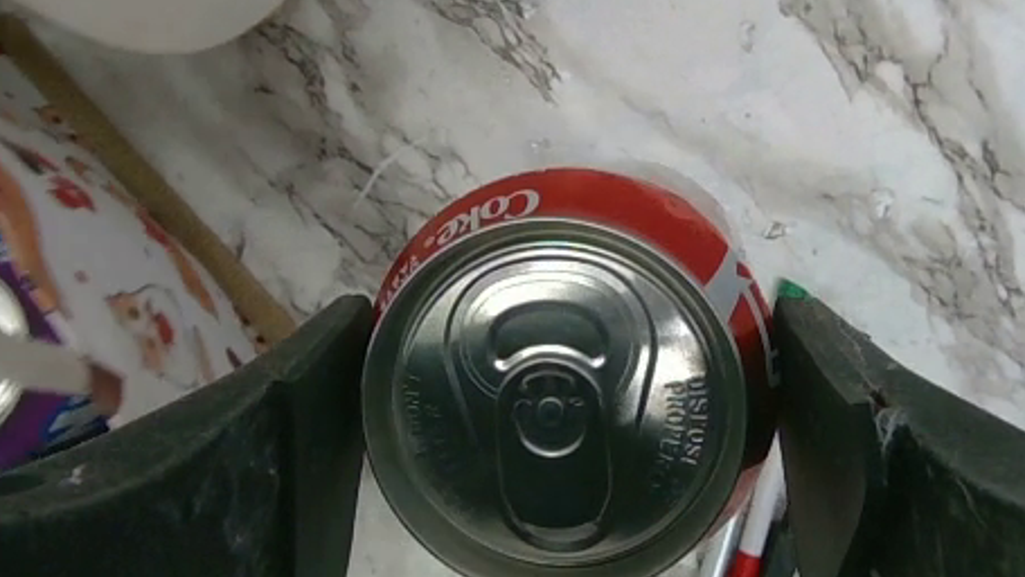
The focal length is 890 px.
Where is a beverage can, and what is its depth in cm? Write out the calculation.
Location: (573, 368)
Endpoints: (363, 383), (773, 383)
Size in pixels = 773 - 363 = 410 px
Actual size ~ 5.8 cm
Depth = focal length * actual size / size in pixels = 890 * 5.8 / 410 = 12.6 cm
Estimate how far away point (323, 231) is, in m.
0.348
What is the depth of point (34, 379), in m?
0.176
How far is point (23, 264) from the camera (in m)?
0.197
